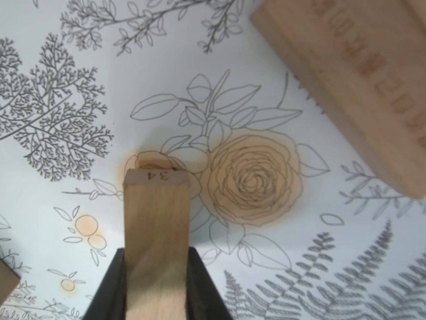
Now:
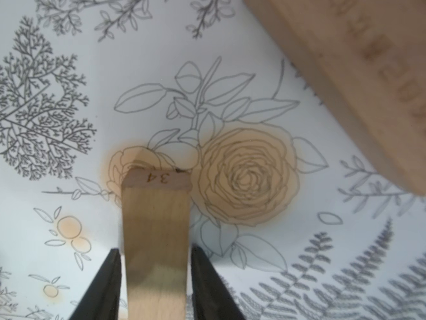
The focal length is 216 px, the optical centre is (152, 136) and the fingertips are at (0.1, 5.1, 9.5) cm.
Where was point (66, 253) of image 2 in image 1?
[83, 249]
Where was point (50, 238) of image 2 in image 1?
[68, 235]
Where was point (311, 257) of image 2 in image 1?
[314, 256]
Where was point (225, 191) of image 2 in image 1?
[233, 193]
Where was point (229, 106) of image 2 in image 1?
[236, 115]
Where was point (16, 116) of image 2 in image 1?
[40, 123]
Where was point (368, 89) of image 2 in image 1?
[365, 101]
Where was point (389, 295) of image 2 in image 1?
[390, 293]
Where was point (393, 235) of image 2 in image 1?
[392, 236]
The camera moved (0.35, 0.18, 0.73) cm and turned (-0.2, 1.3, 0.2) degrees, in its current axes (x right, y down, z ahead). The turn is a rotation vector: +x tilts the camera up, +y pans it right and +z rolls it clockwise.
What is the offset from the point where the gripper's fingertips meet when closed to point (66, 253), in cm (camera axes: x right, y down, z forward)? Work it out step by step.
Match in image 1: (83, 249)
Lens distortion: small
Corrected for the turn = (83, 249) rotated by (0.2, -1.3, -0.2) degrees = (78, 249)
Shift in x = 78 - 66 = 12 px
Pixels from centre = 78 - 152 = -74 px
Depth = (focal length * move right - pixels from centre * move ahead) / shift = (216 * 0.35 - (-74) * 0.73) / 12 = (75.6 - (-54.02)) / 12 = 129.62 / 12 = 10.8 cm
Right of the camera: about -4.3 cm
Down from the camera: about 5.5 cm
Offset = (right, down, depth) - fingertips = (-4.3, 5.5, 10.8) - (0.1, 5.1, 9.5) = (-4.4, 0.4, 1.3) cm
Between the fingers? maybe
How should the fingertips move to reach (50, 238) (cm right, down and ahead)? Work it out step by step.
Match in image 1: (68, 235)
Lens distortion: small
Corrected for the turn = (68, 235) rotated by (0.2, -1.3, -0.2) degrees = (63, 235)
Shift in x = 63 - 50 = 13 px
Pixels from centre = 63 - 152 = -89 px
Depth = (focal length * move right - pixels from centre * move ahead) / shift = (216 * 0.35 - (-89) * 0.73) / 13 = (75.6 - (-64.97)) / 13 = 140.57 / 13 = 10.8 cm
Right of the camera: about -5.1 cm
Down from the camera: about 4.7 cm
Offset = (right, down, depth) - fingertips = (-5.1, 4.7, 10.8) - (0.1, 5.1, 9.5) = (-5.2, -0.4, 1.3) cm
Between the fingers? no
